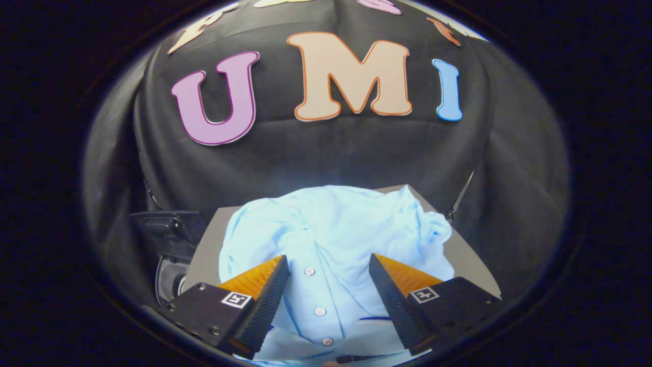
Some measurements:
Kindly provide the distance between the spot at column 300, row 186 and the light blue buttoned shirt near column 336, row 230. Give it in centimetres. Approximately 37.8 centimeters.
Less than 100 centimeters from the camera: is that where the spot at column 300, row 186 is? yes
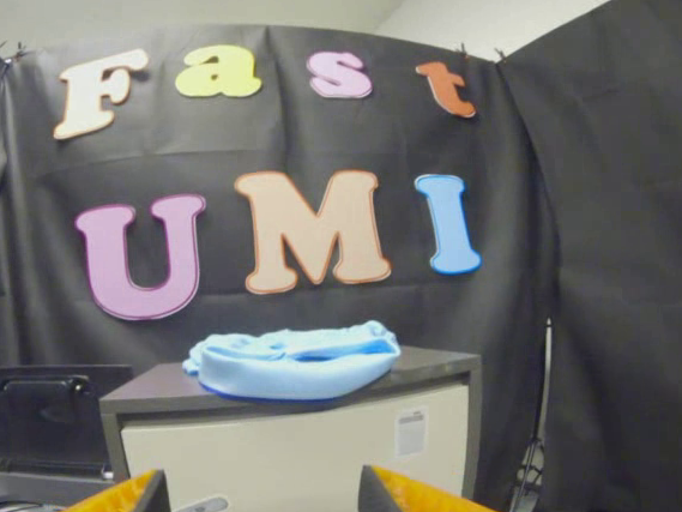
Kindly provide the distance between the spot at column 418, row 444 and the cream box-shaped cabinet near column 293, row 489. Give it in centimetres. Approximately 13.9 centimeters.
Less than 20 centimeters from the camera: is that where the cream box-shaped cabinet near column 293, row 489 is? no
